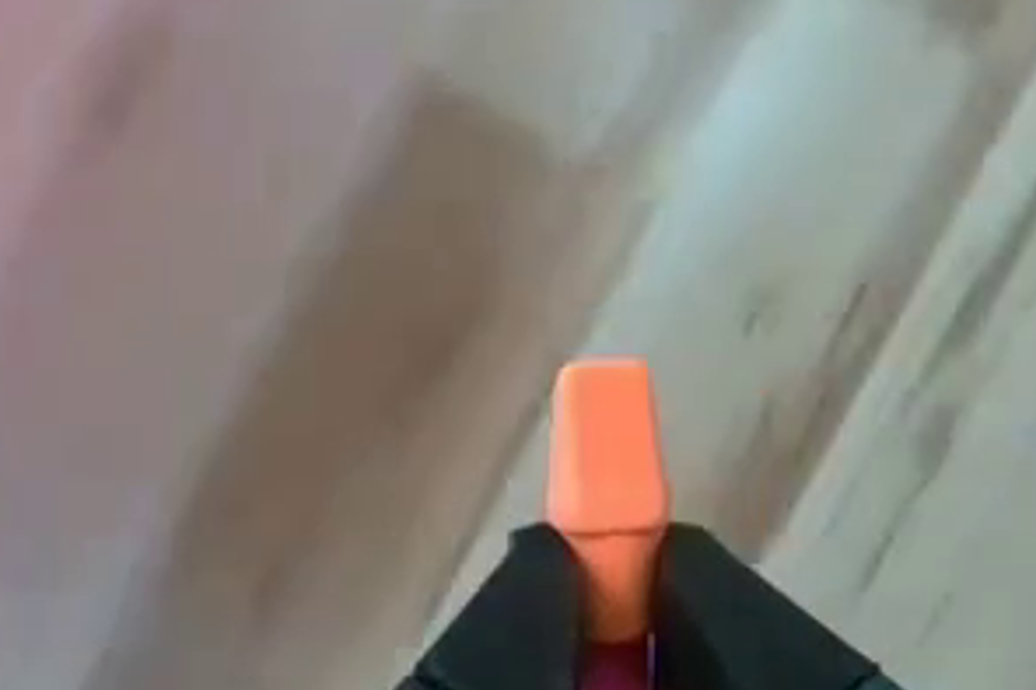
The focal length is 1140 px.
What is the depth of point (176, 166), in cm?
17.6
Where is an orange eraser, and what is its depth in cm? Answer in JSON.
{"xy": [603, 453], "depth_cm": 10.5}
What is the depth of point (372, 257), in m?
0.179
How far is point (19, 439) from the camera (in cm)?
17.7
